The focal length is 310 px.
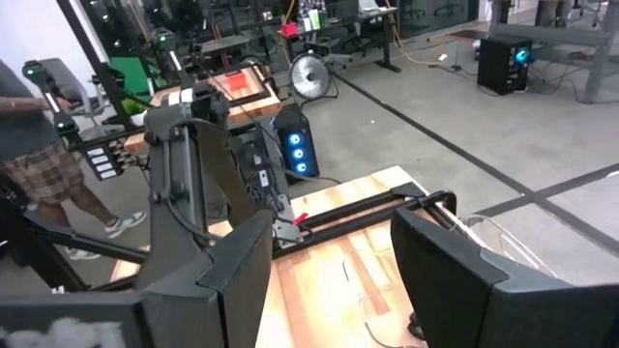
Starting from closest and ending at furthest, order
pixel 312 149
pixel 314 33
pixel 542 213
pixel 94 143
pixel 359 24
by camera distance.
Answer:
1. pixel 94 143
2. pixel 542 213
3. pixel 312 149
4. pixel 314 33
5. pixel 359 24

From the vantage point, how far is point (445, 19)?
5.242 m

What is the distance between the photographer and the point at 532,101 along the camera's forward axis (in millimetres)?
2917

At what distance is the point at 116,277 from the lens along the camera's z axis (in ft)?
2.285

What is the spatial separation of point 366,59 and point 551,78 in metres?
2.700

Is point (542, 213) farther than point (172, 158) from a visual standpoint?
Yes

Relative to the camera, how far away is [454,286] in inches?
2.73

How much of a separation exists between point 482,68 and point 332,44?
2.527 metres

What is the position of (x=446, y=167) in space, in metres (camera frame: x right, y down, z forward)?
(1.016, -0.029, 2.302)

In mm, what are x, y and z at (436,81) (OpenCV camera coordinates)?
(1563, -1091, 3800)

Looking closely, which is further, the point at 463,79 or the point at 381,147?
the point at 463,79

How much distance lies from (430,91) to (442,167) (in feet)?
5.222

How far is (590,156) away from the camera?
2093 mm

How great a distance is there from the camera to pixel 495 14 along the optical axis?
3325 mm

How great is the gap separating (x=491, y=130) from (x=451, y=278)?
117.87 inches

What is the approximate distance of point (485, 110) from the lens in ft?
9.621

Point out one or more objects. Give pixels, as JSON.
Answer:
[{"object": "person", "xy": [39, 164]}]

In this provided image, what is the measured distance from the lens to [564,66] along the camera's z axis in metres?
3.070
